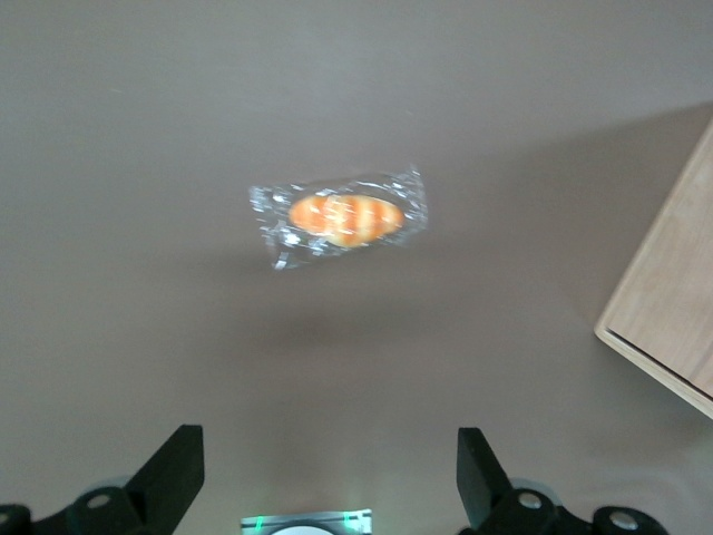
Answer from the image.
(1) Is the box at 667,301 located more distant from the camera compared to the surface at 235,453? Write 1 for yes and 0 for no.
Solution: 0
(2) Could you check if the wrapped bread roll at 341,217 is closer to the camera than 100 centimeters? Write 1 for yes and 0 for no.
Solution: 1
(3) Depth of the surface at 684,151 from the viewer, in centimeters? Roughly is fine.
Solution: about 54 centimeters
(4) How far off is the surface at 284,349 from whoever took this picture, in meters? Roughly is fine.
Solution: about 0.54 meters
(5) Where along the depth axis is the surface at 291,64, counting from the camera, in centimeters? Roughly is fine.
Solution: about 47 centimeters
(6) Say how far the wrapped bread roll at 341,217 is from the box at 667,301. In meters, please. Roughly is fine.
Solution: about 0.39 meters
